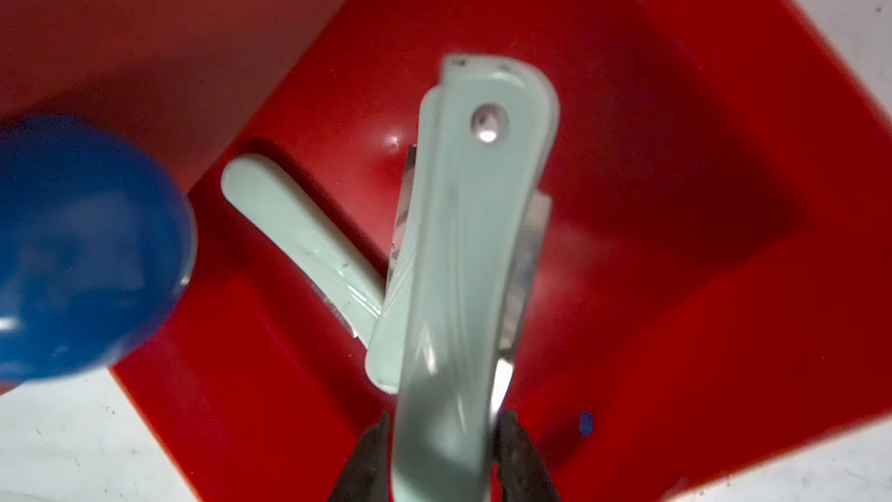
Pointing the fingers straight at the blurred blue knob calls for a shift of 4cm to the left and 6cm up.
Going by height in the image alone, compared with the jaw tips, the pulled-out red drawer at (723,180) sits higher.
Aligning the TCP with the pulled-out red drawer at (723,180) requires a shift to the right.
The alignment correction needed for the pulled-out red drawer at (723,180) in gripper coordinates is 8cm to the right and 3cm up.
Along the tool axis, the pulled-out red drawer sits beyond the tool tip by 6cm.
